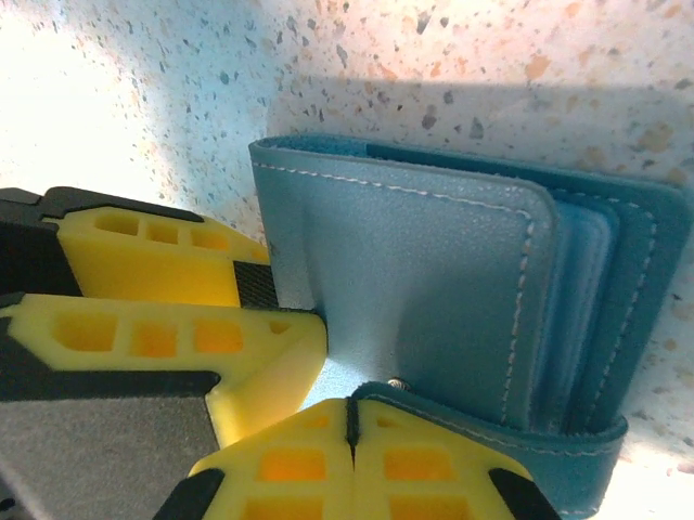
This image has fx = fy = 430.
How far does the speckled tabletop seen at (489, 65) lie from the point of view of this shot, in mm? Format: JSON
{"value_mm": 70}
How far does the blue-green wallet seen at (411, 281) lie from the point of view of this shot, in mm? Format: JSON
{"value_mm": 78}
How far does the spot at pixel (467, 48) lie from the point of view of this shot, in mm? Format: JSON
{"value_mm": 71}
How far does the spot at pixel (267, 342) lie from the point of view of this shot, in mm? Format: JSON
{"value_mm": 89}
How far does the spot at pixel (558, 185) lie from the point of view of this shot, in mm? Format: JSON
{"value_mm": 68}
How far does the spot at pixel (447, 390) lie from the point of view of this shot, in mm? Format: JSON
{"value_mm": 83}
